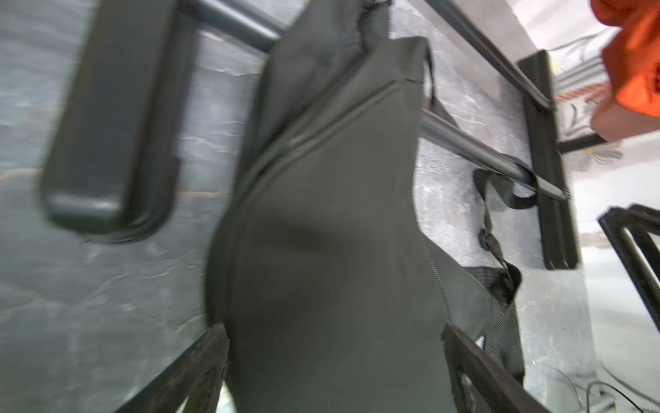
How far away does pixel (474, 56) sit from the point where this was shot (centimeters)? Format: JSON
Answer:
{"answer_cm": 33.8}
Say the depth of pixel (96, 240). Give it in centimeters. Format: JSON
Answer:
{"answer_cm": 10.2}
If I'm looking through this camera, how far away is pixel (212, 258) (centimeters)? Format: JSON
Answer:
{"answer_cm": 12.2}
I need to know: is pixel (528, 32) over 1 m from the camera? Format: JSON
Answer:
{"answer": false}
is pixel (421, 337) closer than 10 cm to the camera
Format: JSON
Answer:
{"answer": false}
